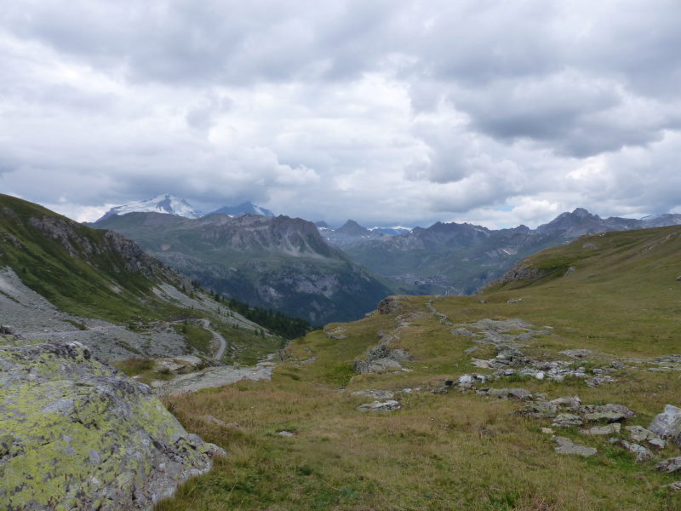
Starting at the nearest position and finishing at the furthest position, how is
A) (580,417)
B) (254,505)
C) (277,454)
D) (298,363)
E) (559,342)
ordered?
(254,505) → (277,454) → (580,417) → (559,342) → (298,363)

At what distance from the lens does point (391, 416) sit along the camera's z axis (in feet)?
71.5

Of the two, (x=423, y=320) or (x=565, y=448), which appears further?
(x=423, y=320)

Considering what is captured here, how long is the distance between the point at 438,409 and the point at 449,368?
58.8 feet

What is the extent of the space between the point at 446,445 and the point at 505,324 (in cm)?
4711

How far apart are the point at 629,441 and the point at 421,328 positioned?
50779 mm

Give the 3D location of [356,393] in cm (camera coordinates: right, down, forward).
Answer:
(142, 1248, 3022)

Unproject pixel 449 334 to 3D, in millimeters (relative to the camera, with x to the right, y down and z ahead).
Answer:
(18083, 13119, 55812)

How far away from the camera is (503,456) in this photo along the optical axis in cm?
1412

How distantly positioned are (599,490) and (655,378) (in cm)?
1850

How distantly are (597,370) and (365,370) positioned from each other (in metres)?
26.5

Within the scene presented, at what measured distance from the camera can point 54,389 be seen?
9953mm

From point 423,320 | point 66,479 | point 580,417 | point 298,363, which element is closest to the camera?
point 66,479

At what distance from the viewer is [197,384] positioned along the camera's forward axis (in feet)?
130

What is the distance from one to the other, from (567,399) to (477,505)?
1438cm

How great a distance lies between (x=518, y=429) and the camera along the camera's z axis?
17.3 meters

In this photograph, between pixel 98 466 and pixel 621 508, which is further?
pixel 621 508

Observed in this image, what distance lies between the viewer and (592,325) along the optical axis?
49656 mm

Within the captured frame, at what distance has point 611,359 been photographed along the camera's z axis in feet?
103

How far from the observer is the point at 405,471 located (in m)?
12.8

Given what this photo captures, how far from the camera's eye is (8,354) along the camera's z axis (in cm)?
1067

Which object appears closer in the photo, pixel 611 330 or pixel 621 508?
pixel 621 508

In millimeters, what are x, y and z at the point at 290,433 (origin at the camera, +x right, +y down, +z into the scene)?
(-2701, 9628, 18172)
